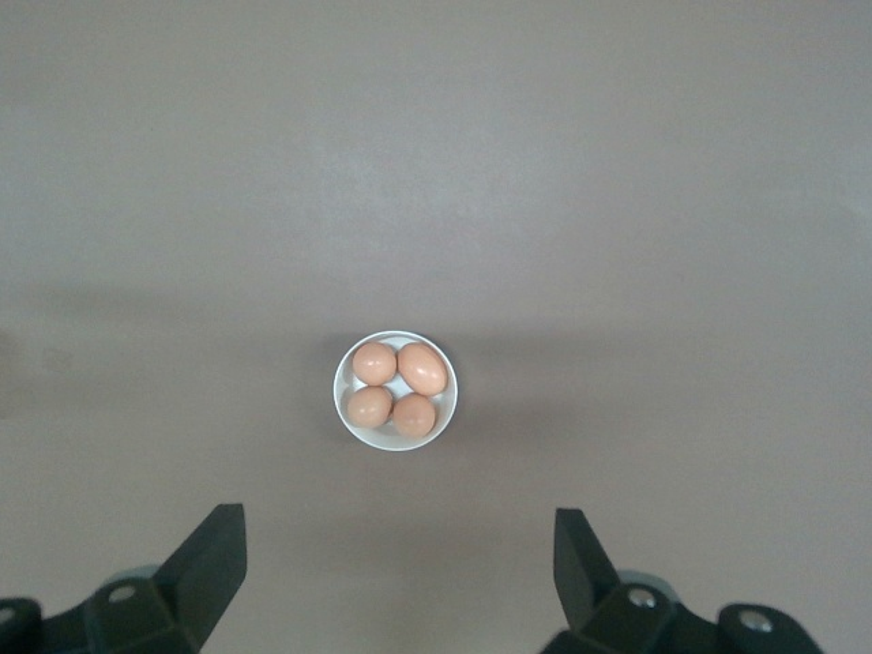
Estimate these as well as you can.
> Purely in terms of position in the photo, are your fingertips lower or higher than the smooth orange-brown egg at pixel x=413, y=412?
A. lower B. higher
A. lower
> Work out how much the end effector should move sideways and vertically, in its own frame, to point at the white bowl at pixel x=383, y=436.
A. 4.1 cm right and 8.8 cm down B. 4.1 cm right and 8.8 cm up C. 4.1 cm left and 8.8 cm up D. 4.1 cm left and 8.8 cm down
D. 4.1 cm left and 8.8 cm down
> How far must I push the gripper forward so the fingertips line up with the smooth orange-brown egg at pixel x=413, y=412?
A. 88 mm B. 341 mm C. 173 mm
B. 341 mm
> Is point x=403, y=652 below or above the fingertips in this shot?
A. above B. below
B. below
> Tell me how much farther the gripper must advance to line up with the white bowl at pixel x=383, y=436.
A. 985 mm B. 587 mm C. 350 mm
C. 350 mm
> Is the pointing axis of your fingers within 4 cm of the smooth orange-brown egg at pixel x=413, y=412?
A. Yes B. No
B. No
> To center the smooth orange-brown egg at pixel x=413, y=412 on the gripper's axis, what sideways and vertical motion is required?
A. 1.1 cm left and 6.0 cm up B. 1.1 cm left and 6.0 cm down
B. 1.1 cm left and 6.0 cm down
